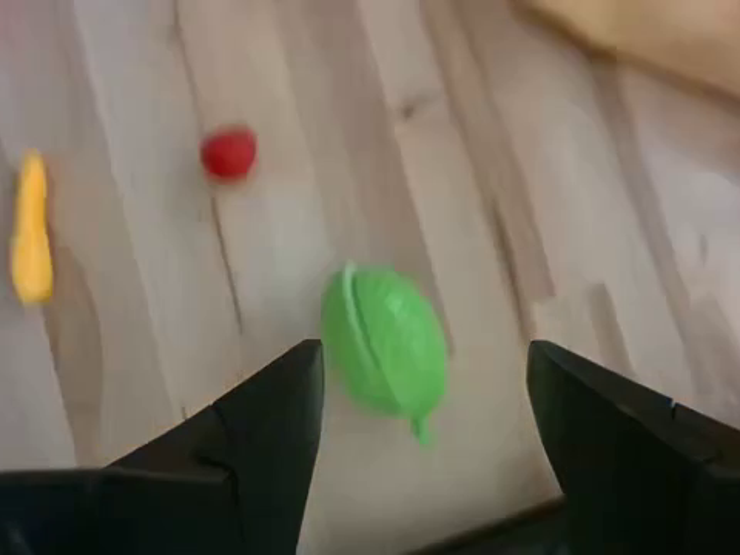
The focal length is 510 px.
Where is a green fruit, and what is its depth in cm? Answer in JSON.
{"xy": [383, 343], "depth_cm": 20.2}
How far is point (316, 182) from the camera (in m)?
0.244
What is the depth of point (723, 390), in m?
0.266
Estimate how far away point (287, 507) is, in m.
0.079
